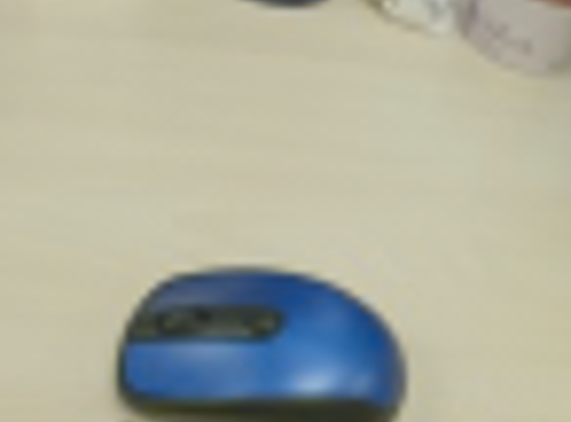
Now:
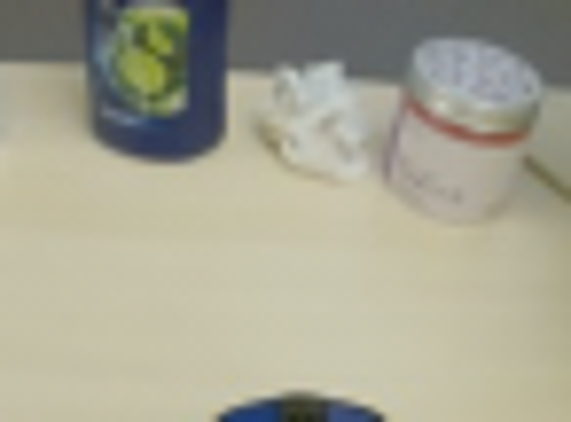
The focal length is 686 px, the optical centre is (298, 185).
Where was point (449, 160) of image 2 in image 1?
[523, 14]
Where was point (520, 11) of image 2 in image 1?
out of view
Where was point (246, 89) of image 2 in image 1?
out of view
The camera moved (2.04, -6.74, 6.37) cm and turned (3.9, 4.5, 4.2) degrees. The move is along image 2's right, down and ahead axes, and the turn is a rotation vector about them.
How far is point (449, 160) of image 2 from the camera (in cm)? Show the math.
In image 1: (523, 14)
Lens distortion: too large to triangulate
Depth ≈ 32.3 cm
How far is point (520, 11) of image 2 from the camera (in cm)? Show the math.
In image 1: out of view, so can't triangulate
Depth ≈ 52.5 cm
